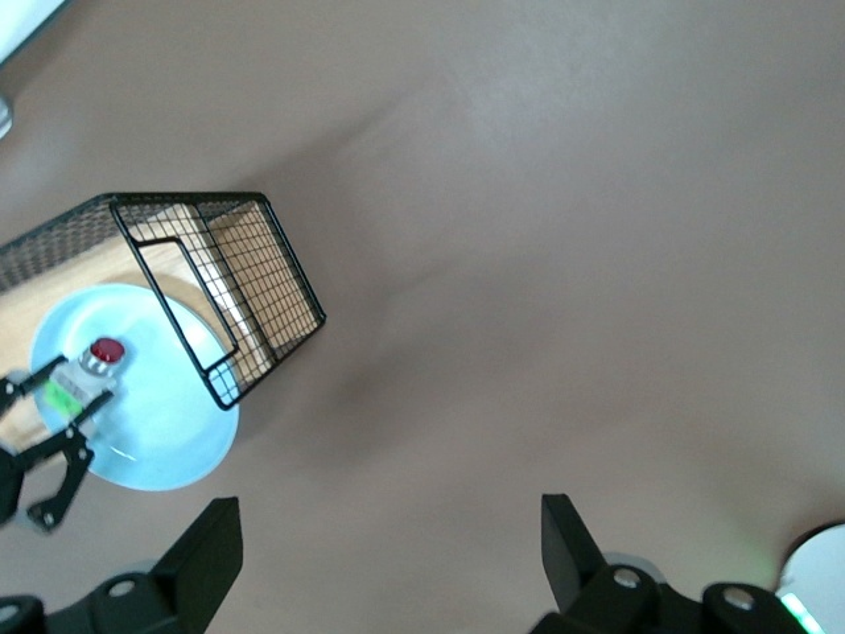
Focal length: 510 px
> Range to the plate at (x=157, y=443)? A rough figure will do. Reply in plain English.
The estimated depth of the plate at (x=157, y=443) from the camera is 46 centimeters.
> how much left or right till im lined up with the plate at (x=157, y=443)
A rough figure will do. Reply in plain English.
In the left-right direction, the plate at (x=157, y=443) is displaced from the claw by 23 centimeters to the left.
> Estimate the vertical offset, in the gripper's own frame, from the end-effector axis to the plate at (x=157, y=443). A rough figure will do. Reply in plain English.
The gripper's vertical error to the plate at (x=157, y=443), expressed in its own frame, is 9 centimeters down.
